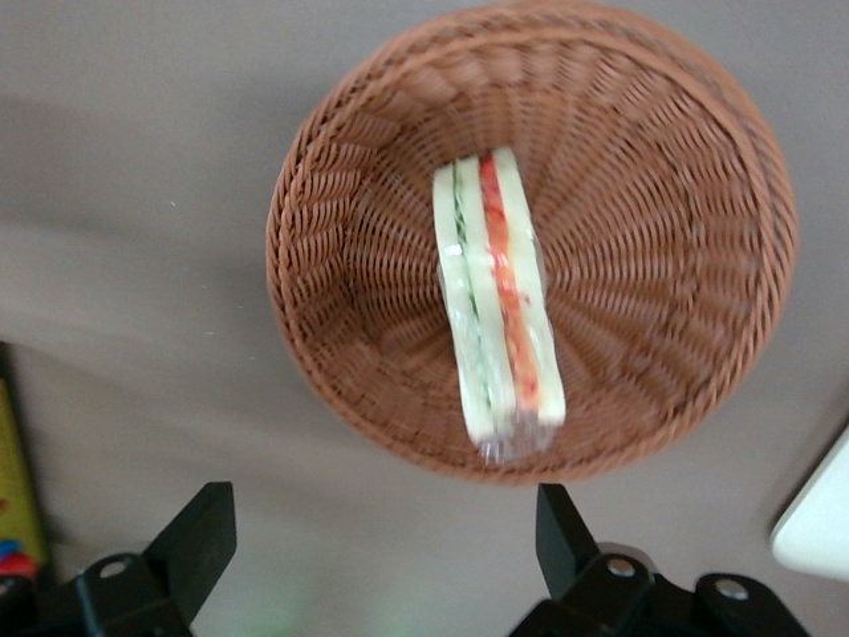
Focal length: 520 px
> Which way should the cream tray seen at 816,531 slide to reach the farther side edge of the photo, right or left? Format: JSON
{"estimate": "left"}
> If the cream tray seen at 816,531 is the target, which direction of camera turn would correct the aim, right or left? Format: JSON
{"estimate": "right"}
